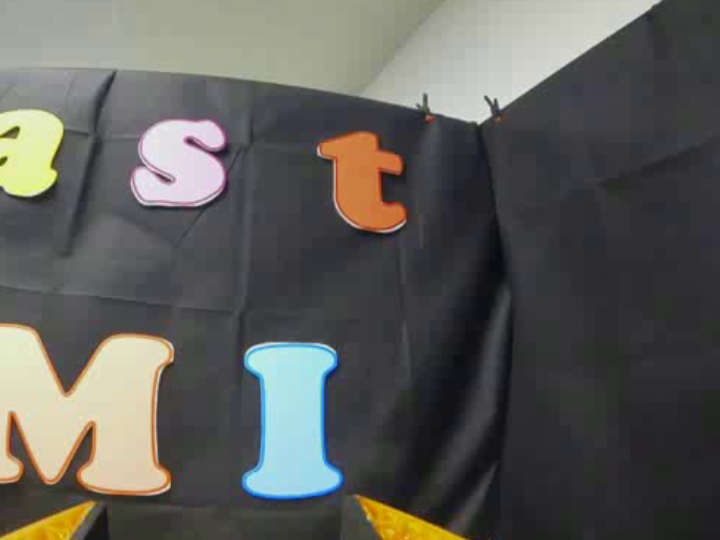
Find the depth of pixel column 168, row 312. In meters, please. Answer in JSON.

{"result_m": 0.682}

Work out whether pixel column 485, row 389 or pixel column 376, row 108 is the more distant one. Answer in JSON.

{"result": "pixel column 376, row 108"}

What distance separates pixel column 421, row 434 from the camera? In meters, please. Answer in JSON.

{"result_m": 0.750}

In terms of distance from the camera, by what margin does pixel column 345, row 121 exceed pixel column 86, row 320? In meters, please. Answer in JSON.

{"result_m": 0.318}

